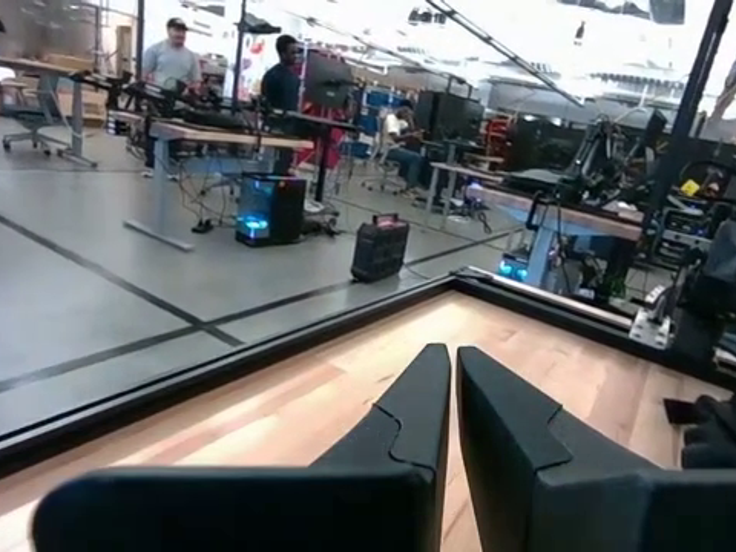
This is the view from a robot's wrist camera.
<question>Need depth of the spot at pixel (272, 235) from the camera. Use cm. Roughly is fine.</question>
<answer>399 centimeters</answer>
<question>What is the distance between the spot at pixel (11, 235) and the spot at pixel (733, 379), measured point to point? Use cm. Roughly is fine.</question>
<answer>384 centimeters</answer>
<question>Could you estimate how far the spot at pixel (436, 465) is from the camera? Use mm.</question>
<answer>59 millimeters</answer>
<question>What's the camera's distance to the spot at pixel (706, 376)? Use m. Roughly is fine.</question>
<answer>0.62 meters</answer>
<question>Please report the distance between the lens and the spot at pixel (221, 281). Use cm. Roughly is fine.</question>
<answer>314 centimeters</answer>
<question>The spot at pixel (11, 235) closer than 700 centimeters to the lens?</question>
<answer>yes</answer>
